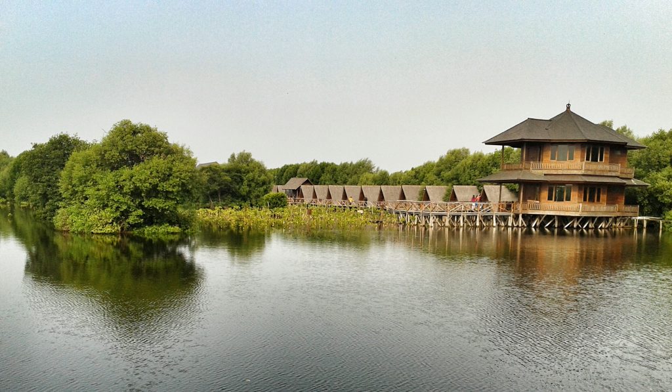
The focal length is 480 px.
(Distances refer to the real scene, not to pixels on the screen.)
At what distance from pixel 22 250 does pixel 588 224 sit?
3873 centimetres

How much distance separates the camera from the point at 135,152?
33281 mm

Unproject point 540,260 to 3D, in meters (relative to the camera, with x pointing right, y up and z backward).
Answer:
(9.38, -2.95, -21.81)

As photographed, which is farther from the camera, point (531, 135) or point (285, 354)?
point (531, 135)

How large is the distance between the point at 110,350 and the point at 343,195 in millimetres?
45902

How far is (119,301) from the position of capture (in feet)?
45.6

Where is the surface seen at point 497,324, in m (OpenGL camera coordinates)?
(4.17, -3.30, -12.26)

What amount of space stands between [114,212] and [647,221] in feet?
139

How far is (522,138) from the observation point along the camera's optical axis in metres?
37.2

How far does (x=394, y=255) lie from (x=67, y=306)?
45.5 feet

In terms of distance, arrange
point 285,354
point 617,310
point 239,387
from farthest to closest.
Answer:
point 617,310 → point 285,354 → point 239,387

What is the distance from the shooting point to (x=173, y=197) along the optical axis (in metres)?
31.7

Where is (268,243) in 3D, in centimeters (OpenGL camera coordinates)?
(-384, -269, -2711)

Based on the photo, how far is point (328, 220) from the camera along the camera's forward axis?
4106 centimetres

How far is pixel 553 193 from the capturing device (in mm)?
37688

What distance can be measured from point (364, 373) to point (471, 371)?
84.0 inches

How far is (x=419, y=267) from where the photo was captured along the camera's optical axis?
19484mm

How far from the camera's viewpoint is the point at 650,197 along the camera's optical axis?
133 ft

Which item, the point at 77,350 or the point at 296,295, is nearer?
the point at 77,350

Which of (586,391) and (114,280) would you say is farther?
(114,280)

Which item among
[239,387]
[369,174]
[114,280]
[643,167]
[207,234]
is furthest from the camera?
[369,174]

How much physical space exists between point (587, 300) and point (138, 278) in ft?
49.4

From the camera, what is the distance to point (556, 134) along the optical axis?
37188 mm
